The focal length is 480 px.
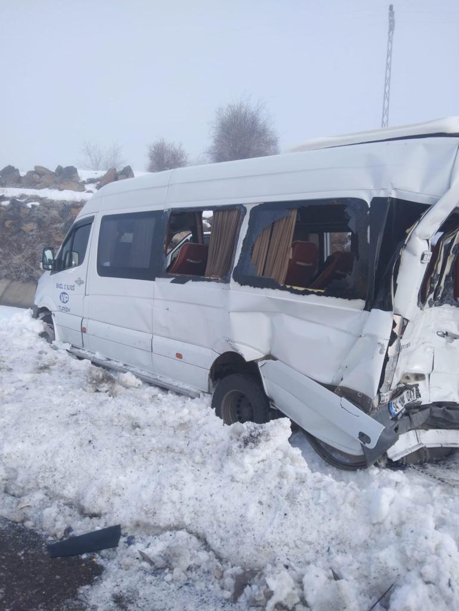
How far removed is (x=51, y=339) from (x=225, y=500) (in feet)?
17.1

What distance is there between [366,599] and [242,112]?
110 feet

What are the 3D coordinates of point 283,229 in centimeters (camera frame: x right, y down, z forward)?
(48, -68, 430)

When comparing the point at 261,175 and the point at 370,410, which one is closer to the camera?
the point at 370,410

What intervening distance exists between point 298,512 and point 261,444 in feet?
2.12

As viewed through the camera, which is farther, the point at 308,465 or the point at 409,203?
the point at 308,465

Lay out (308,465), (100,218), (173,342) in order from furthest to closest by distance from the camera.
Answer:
(100,218)
(173,342)
(308,465)

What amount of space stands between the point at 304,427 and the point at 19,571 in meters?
2.32

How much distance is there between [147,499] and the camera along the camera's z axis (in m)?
3.60

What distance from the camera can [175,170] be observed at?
551 centimetres

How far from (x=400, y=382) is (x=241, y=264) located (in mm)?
1762

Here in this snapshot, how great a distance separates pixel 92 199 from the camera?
22.9 feet

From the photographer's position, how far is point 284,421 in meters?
4.05

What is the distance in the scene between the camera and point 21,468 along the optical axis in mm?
4082

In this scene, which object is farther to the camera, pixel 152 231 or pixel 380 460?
pixel 152 231

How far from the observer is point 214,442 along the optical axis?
4223 mm

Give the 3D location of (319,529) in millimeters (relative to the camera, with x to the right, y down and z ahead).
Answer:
(601, 1502, 3230)

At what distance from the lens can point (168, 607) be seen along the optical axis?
280 cm

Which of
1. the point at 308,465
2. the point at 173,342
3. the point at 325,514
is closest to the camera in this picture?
the point at 325,514

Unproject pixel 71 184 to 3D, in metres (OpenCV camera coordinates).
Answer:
(-8.78, -6.70, 26.77)

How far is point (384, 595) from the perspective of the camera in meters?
2.71

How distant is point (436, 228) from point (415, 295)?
49 centimetres

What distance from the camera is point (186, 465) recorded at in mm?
3898
